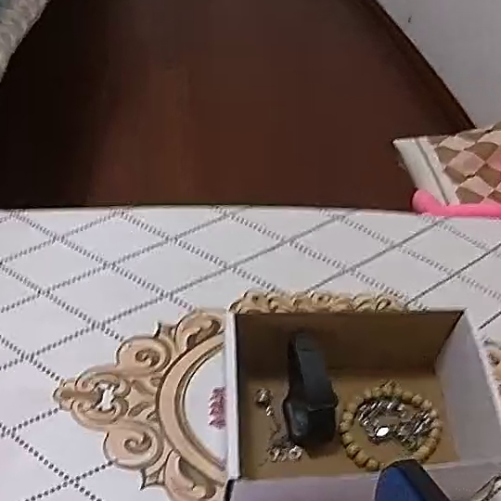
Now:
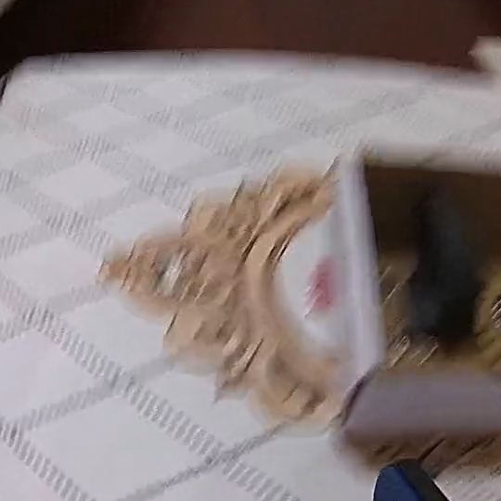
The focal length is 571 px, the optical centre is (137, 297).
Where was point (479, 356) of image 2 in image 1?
[343, 451]
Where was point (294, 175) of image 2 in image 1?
[204, 312]
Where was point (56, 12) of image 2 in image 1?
[12, 109]
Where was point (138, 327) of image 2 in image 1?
[83, 438]
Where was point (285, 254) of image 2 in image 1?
[192, 380]
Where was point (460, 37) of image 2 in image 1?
[391, 122]
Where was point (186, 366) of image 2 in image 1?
[118, 467]
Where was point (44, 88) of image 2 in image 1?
[5, 231]
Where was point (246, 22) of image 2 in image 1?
[188, 119]
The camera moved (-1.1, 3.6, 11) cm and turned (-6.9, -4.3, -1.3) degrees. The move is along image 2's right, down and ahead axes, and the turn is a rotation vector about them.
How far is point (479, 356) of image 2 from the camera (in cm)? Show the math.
In image 1: (343, 451)
Lens distortion: too large to triangulate
Estimated depth ≈ 26.3 cm
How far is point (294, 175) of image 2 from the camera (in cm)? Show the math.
In image 1: (204, 312)
Lens distortion: too large to triangulate
Estimated depth ≈ 35.2 cm
